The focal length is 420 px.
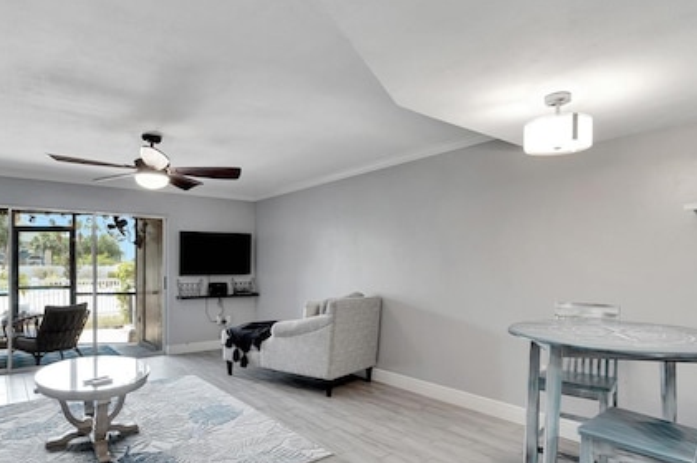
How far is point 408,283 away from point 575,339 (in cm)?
263

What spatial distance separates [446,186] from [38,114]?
3475mm

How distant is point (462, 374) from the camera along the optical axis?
389 centimetres

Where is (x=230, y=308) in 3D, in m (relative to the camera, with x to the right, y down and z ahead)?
(-1.88, 1.27, 6.88)

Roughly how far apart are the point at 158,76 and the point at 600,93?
8.50ft

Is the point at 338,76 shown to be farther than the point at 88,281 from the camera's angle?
No

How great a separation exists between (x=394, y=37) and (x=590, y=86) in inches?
46.5

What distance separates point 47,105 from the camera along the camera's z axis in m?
3.19

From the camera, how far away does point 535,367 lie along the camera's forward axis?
2544mm

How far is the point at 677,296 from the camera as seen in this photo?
2.71m

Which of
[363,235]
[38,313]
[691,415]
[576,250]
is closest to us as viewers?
[691,415]

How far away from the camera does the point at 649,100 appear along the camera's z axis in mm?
2424

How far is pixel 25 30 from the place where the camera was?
2179mm

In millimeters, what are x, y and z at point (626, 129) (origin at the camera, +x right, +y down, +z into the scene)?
(1942, -698, 2919)

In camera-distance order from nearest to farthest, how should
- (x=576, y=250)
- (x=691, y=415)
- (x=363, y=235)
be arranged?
(x=691, y=415) < (x=576, y=250) < (x=363, y=235)

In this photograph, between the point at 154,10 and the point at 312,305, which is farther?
the point at 312,305

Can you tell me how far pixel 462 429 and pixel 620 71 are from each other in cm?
274

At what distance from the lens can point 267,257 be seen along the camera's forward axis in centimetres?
688

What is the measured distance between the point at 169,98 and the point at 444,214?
259cm

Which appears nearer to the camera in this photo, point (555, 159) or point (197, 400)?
point (555, 159)

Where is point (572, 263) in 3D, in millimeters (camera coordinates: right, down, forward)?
(1751, 262, 3232)

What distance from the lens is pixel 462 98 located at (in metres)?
2.48

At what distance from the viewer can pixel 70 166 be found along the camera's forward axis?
16.6 ft
